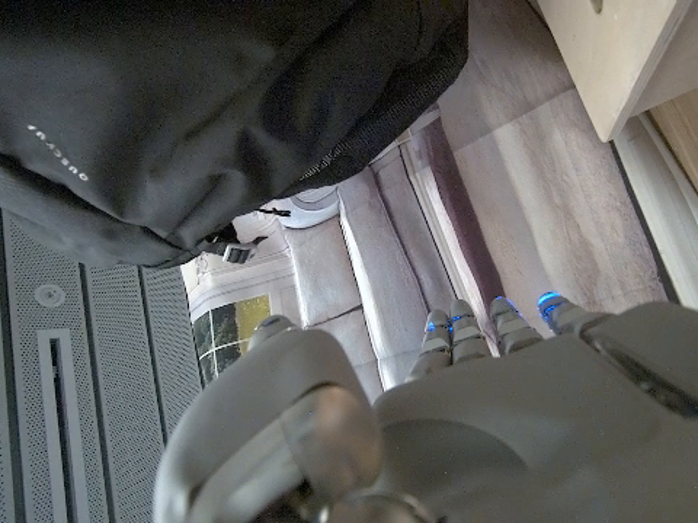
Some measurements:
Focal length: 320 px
Between the surface at <438, 241> and the surface at <48, 305>, which is at greater depth? -> The surface at <48, 305>, I'd say.
depth check: the surface at <415, 265> vs the surface at <640, 208>, which is farther -> The surface at <415, 265>.
Quick check: how far is the surface at <415, 265> from the surface at <48, 305> (inches)? -> Roughly 50.6 in in a straight line.
